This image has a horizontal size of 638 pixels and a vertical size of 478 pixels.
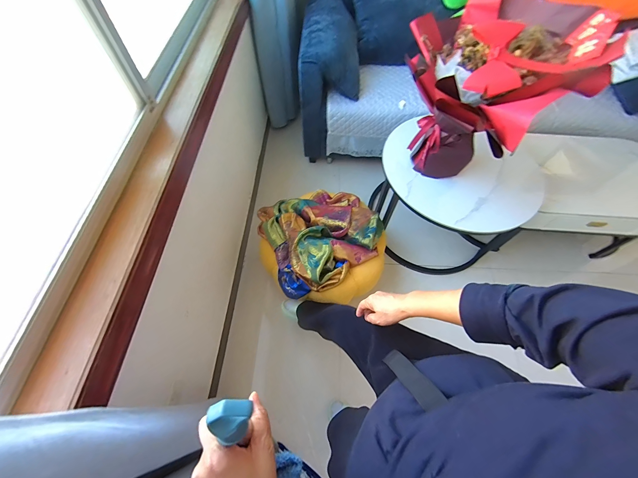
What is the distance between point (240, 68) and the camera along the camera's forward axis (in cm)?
160.8

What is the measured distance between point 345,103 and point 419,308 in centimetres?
131.8

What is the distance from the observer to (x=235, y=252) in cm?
142.8

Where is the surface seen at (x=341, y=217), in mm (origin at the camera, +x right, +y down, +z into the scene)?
(100, -93, 1223)

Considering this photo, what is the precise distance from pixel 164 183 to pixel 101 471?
59.1 centimetres

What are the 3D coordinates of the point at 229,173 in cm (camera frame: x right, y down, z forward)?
(-47.9, -35.3, 149.5)

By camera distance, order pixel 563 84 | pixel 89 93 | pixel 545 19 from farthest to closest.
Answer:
1. pixel 545 19
2. pixel 563 84
3. pixel 89 93

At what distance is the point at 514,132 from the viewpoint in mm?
756

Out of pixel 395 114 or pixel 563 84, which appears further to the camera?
pixel 395 114

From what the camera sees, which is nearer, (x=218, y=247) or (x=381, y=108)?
(x=218, y=247)

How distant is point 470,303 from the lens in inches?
15.16

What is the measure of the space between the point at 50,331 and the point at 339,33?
1.605 metres

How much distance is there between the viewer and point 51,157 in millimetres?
596

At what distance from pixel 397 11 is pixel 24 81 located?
1.674 meters

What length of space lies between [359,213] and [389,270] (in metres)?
0.424

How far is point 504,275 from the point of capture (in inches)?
60.73

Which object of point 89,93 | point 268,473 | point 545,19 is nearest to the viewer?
point 268,473

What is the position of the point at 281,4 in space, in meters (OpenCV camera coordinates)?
(-0.205, -1.285, 1.521)

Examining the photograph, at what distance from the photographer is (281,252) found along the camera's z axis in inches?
45.45

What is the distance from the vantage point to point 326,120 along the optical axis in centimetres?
154.5

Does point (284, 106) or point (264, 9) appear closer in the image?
point (264, 9)

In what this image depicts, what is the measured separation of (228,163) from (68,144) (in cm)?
88.8

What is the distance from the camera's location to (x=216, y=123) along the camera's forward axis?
142.5cm
